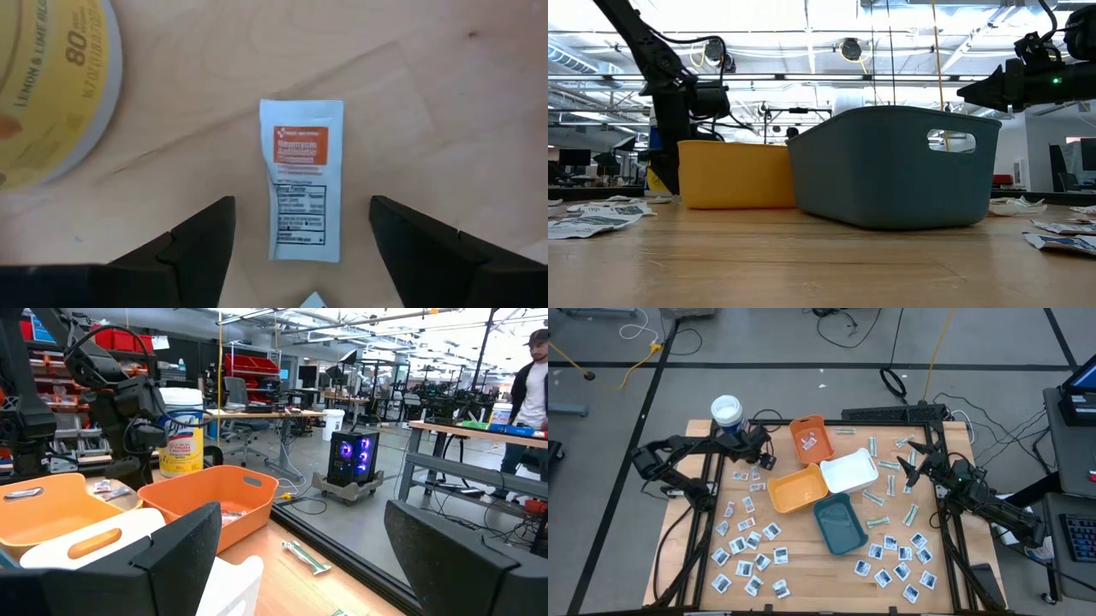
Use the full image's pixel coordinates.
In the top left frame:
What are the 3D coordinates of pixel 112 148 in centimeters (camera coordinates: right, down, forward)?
(-6.7, -0.3, 11.3)

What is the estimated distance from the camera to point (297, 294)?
10.8cm

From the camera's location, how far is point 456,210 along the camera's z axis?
4.08 inches

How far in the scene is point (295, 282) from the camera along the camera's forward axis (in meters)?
0.11

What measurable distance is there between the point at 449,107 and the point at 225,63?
8.8 cm

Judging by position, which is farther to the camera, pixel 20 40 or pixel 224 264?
pixel 224 264

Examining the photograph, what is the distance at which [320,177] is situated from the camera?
0.351 ft

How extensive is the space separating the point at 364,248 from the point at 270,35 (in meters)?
0.09

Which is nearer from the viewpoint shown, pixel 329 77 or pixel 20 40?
pixel 20 40

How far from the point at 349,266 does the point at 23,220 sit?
0.448 feet

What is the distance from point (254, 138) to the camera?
109 millimetres

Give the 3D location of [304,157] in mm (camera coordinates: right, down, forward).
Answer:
(11, 0, 107)

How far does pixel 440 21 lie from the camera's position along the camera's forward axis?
0.10 meters

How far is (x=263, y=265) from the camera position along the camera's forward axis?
0.357ft

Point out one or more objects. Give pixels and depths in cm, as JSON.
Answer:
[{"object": "yellow-labelled canister", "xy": [51, 86], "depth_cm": 7.6}]

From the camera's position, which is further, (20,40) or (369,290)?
(369,290)

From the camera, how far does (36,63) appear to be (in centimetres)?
7.0

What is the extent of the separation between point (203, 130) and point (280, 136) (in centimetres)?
3.0
